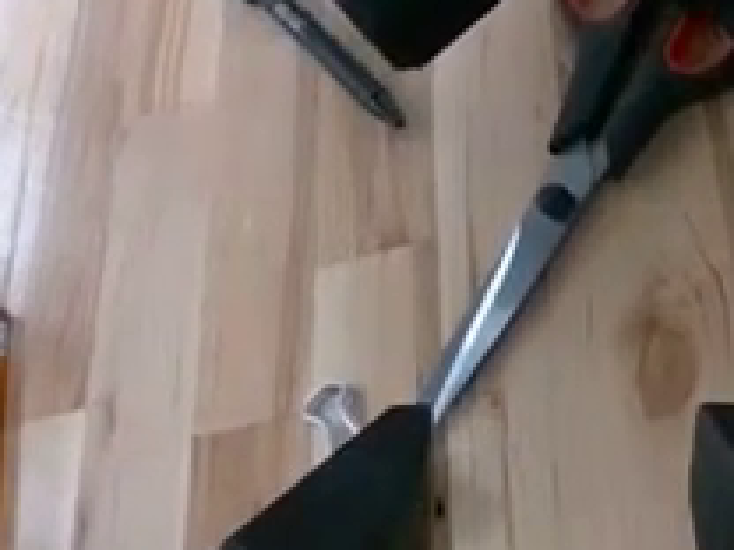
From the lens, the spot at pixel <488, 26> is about 392 mm away.
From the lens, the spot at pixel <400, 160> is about 384 mm away.
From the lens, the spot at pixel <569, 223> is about 338 mm away.
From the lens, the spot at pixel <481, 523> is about 315 mm away.
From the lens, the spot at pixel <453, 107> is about 383 mm away.
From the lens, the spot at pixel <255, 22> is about 447 mm away.
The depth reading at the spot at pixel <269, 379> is 370 mm.
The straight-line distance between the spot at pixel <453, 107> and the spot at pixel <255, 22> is 105 mm.
